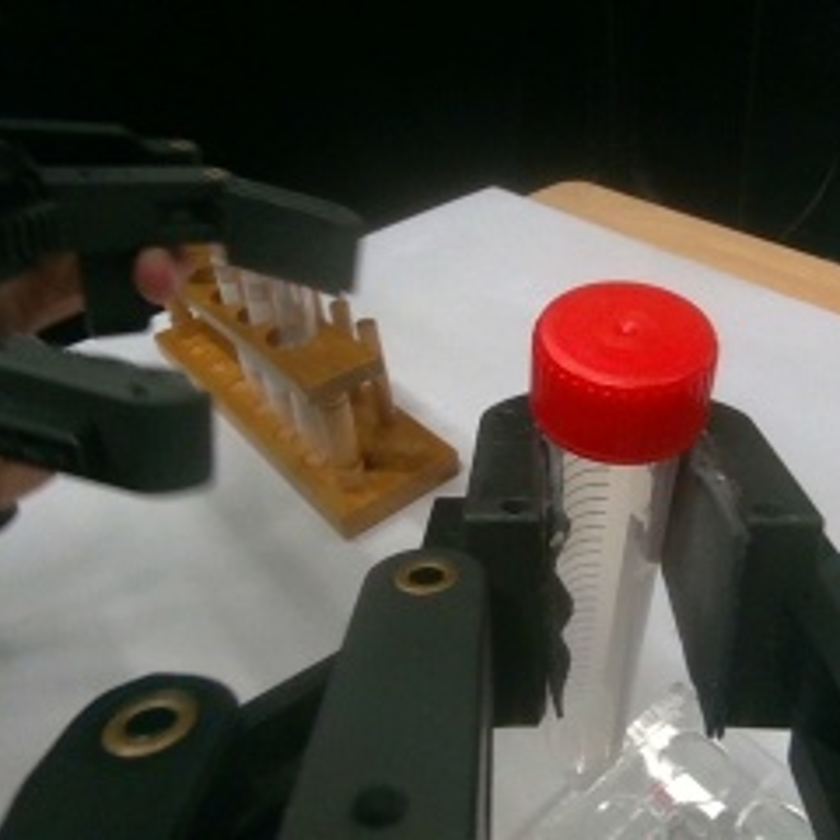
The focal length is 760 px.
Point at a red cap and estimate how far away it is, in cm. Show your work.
Location: (624, 337)
Endpoints: (534, 359), (710, 386)
Apparent size = √((710 - 534)² + (386 - 359)²) = 178 px
Real size ≈ 1.7 cm
Depth = focal length × real size / apparent size = 760 × 1.7 / 178 = 7.3 cm
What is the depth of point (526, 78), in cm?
148.0
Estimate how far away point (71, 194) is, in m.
0.188
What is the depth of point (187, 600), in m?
0.327
